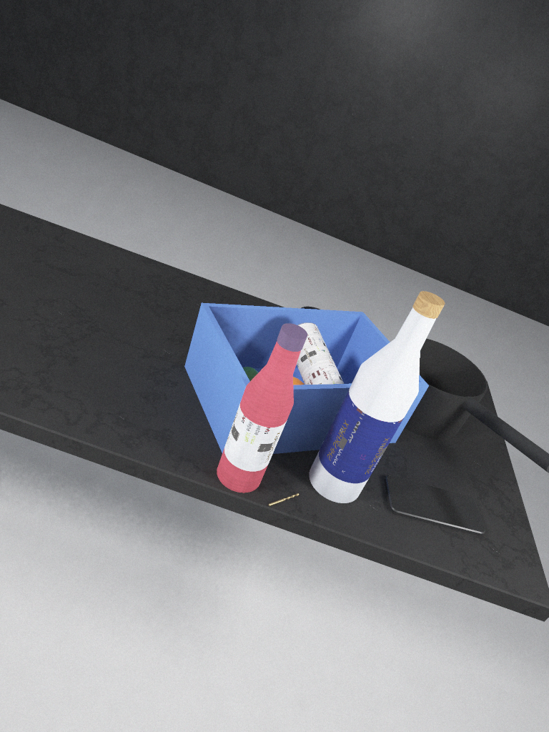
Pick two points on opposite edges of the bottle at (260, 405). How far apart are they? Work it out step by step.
Actual span ≈ 5.7 cm
Endpoints: (242, 398), (287, 417)
Span in the image = √((287 − 242)² + (417 − 398)²) = 49 px
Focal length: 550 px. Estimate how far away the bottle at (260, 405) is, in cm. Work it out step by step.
Depth = focal length × actual span ÷ span in the image = 550 × 5.7 ÷ 49 = 64.0 cm
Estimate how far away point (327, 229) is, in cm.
400.8
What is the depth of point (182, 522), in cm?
160.2
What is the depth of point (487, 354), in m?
3.188
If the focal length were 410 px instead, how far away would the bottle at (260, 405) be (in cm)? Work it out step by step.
Depth = focal length × actual span ÷ span in the image = 410 × 5.7 ÷ 49 = 47.7 cm
